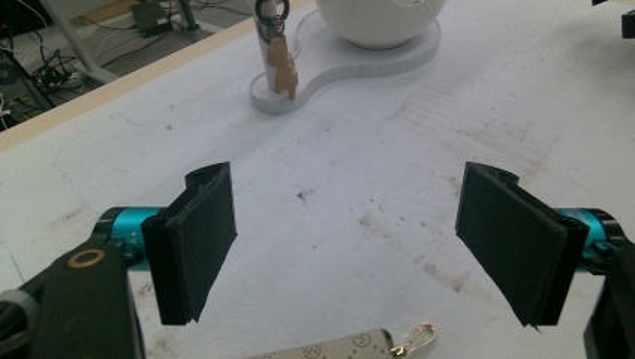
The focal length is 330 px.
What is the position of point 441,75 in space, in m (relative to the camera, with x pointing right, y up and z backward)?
(0.127, 0.107, -0.334)

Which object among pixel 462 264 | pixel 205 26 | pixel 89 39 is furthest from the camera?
pixel 89 39

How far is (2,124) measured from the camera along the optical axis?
1127mm

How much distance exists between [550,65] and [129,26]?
2.255 metres

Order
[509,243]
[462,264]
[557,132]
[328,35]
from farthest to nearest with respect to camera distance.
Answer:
1. [328,35]
2. [557,132]
3. [462,264]
4. [509,243]

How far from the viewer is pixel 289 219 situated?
0.230 metres

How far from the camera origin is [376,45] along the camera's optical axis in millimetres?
331

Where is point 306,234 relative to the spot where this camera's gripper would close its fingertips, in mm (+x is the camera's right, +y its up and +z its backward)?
(-17, -30, -107)

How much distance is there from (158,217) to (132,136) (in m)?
0.269

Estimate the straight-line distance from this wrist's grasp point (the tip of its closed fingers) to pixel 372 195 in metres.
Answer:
0.129

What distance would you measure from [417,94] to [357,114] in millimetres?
65

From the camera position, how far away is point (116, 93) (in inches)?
13.93

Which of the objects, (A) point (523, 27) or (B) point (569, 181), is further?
(A) point (523, 27)

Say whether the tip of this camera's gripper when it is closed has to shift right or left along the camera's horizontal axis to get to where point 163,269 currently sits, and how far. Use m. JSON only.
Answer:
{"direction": "left", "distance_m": 0.043}

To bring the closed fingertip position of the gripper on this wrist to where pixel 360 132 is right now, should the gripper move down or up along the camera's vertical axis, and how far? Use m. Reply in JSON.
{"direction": "up", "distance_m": 0.049}

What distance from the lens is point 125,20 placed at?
1992mm

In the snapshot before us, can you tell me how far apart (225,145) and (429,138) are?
175 mm

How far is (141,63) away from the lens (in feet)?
5.338

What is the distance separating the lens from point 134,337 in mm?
48

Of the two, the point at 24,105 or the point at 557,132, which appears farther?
the point at 24,105

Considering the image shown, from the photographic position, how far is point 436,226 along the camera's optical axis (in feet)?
0.715

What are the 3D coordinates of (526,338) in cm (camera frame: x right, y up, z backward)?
(11.1, -8.4, -17.1)

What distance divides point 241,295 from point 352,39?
0.266 m

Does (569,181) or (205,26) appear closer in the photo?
(569,181)

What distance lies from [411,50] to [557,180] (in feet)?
0.624

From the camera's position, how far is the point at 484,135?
0.895 feet

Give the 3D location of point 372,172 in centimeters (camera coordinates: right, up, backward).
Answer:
(4.2, 0.5, -25.3)
